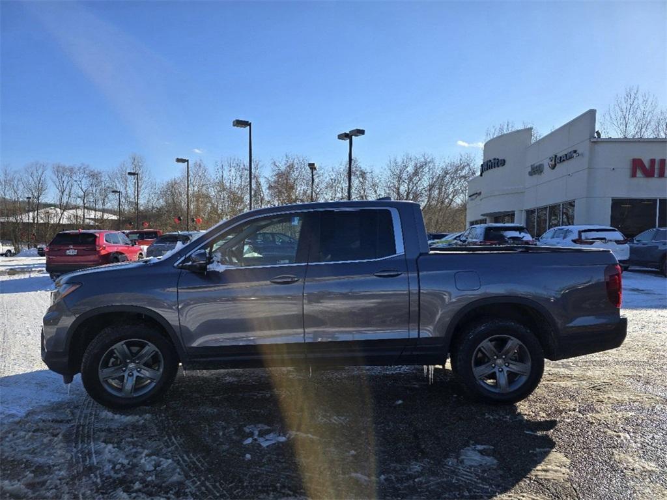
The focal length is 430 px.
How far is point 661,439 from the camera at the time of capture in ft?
11.5

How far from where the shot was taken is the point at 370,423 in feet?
12.4

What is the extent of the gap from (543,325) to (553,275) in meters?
0.51

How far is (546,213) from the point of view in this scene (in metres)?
28.4

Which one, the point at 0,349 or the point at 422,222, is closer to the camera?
the point at 422,222

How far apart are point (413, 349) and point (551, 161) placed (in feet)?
87.7

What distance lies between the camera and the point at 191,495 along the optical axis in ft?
9.13

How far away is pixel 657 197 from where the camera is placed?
72.5 feet

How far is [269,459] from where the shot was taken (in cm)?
320

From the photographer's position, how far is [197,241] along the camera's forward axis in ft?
13.7

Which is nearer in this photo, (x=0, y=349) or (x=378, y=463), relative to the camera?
(x=378, y=463)

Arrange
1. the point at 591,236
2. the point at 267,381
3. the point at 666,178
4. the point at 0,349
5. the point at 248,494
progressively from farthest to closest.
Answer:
the point at 666,178 > the point at 591,236 > the point at 0,349 > the point at 267,381 > the point at 248,494

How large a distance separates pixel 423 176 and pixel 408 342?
1867 inches

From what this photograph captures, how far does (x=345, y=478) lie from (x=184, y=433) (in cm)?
145

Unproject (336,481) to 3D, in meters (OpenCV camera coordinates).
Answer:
(0.02, 1.57, 2.94)

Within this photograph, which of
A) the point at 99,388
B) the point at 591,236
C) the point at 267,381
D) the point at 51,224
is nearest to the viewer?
the point at 99,388

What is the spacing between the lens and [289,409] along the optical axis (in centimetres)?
407

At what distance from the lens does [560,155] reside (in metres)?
25.9

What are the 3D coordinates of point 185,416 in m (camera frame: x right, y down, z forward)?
(-1.34, 1.50, 3.91)

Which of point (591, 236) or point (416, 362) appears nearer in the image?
point (416, 362)

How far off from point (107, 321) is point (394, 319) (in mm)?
2726

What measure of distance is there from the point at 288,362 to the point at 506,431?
6.47 ft

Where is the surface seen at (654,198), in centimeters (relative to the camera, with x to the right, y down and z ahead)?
(1645, -262, 2219)
